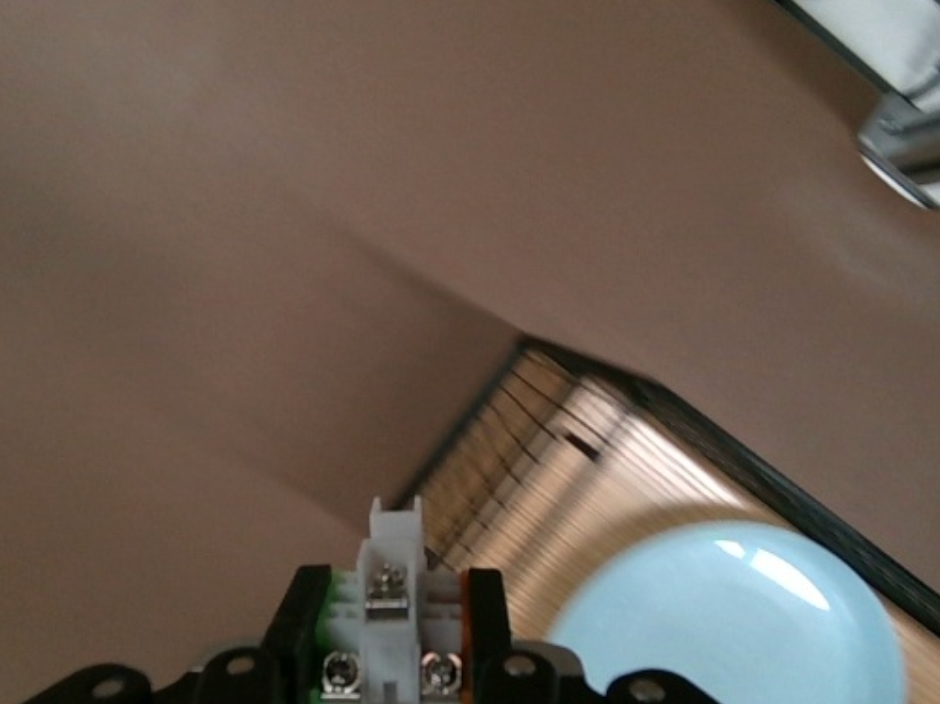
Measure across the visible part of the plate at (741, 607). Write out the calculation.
Physical size ≈ 16.6 cm
Opposite edges: (601, 570), (905, 701)
Size in pixels = √((905 − 601)² + (701 − 570)²) = 331 px
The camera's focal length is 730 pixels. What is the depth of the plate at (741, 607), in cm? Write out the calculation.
Depth = focal length × physical size / size in pixels = 730 × 16.6 / 331 = 36.6 cm
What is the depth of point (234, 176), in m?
0.483
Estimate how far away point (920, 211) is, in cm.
51.2
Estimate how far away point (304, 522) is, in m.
0.509
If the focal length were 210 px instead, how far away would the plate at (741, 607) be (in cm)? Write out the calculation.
Depth = focal length × physical size / size in pixels = 210 × 16.6 / 331 = 10.5 cm
